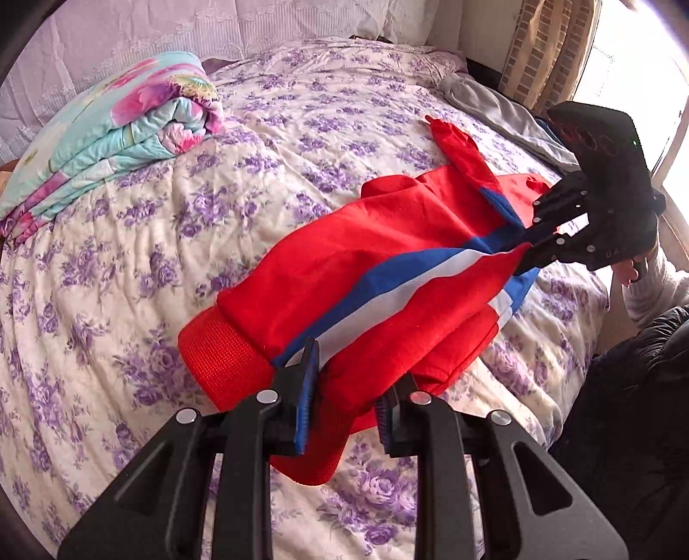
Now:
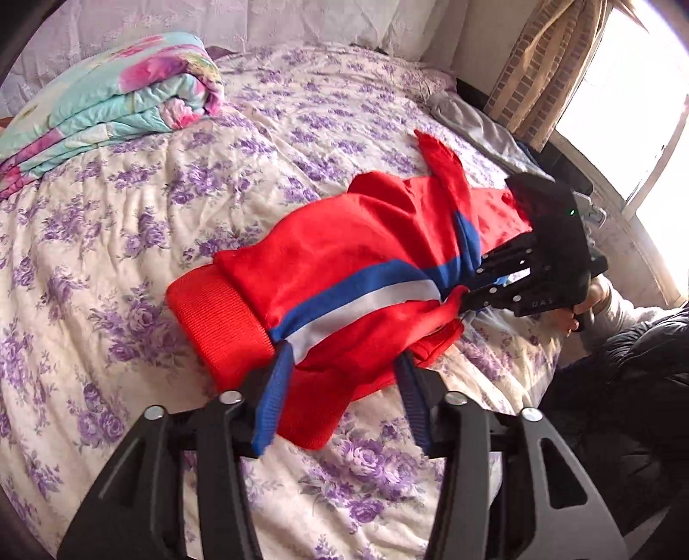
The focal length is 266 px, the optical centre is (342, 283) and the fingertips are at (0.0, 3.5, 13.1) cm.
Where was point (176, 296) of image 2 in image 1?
[183, 342]
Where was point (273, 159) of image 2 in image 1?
[280, 174]
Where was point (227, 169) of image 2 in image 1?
[233, 194]
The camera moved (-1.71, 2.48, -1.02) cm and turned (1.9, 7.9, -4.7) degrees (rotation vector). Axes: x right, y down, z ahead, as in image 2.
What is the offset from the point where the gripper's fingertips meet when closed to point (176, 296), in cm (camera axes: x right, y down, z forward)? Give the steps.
Match in image 1: (183, 342)
Lens distortion: too large to triangulate
Estimated depth ≈ 11.9 cm
Right of the camera ≈ -8.6 cm
Down from the camera ≈ 0.7 cm
From the fingertips = (right, down, depth) − fingertips = (-8.6, 0.7, 11.9) − (0.0, 3.5, 13.1) = (-8.6, -2.8, -1.2) cm
Between the fingers? no
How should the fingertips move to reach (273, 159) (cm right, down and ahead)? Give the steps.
Match in image 1: (280, 174)
Lens distortion: too large to triangulate
Estimated depth ≈ 27.9 cm
Right of the camera ≈ -8.1 cm
Down from the camera ≈ -14.5 cm
From the fingertips = (right, down, depth) − fingertips = (-8.1, -14.5, 27.9) − (0.0, 3.5, 13.1) = (-8.1, -18.0, 14.8) cm
Between the fingers? no
